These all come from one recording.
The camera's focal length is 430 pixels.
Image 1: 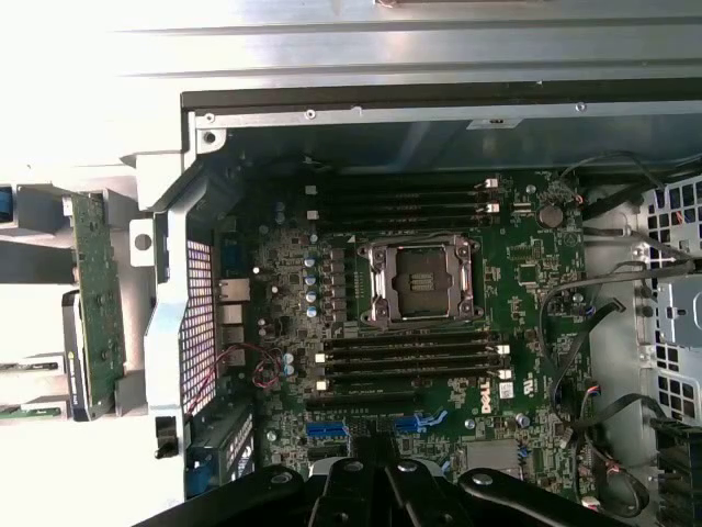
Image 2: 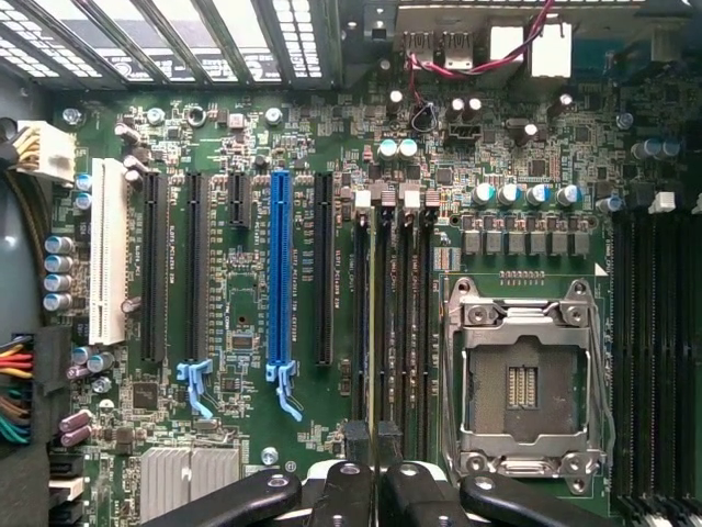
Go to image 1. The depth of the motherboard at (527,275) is 36.6 cm.
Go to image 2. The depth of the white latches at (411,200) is 19.1 cm.
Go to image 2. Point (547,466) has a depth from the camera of 20.3 cm.
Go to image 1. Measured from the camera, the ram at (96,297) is 31.2 cm away.
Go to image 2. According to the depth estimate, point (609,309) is 20.9 cm from the camera.
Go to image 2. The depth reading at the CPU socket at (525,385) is 20.7 cm.
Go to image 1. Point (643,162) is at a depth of 34.3 cm.
